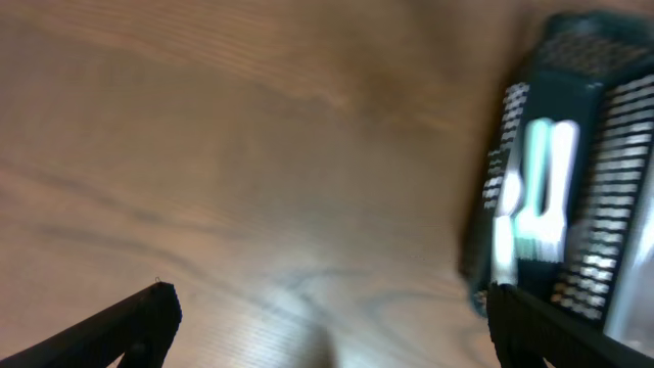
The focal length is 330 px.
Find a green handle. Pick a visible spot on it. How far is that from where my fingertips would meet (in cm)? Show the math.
Where the fingertips would meet: pixel (326, 302), depth: about 9.5 cm
Green handle: pixel (536, 133), depth: about 37.9 cm
Ahead = object depth - fingertip depth = 37.9 - 9.5 = 28.4 cm
Right of the fingertips: about 24.0 cm
Down from the fingertips: about -9.2 cm
Total distance = sqrt(ahead^2 + right^2 + down^2) = sqrt(28.4^2 + 24.0^2 + (-9.2)^2) = 38.3 cm
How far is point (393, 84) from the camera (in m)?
0.40
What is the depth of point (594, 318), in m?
0.30
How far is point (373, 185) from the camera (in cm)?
39.5
